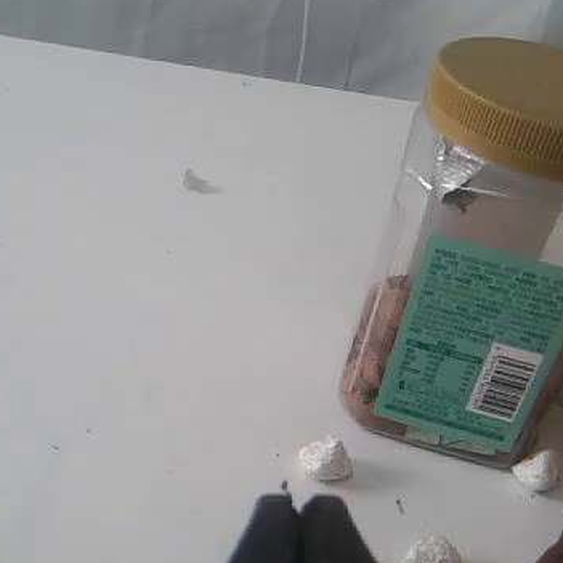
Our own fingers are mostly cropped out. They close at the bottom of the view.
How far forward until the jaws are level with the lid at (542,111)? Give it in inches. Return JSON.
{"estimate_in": 6.9}
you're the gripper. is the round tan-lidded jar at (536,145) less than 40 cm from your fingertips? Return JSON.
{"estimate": true}
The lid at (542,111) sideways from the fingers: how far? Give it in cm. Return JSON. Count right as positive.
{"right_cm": 8.3}
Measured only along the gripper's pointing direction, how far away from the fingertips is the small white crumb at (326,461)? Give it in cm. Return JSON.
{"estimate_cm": 18.1}
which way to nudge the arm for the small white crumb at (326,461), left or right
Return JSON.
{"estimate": "right"}
